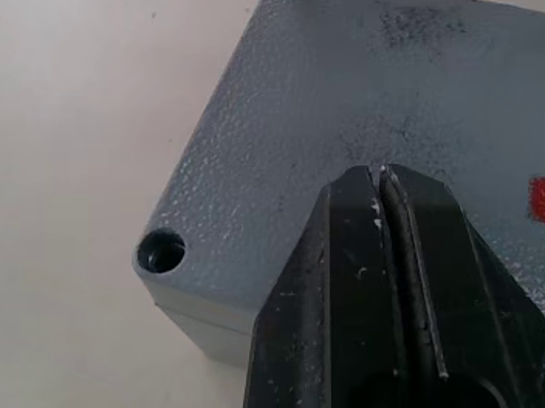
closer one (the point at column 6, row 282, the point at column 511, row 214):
the point at column 511, row 214
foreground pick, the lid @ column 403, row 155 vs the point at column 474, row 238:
the point at column 474, row 238
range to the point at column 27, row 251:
6.0 inches
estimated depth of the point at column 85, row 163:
6.4 inches
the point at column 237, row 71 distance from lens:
4.4 inches
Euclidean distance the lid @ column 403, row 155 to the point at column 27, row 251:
3.9 inches
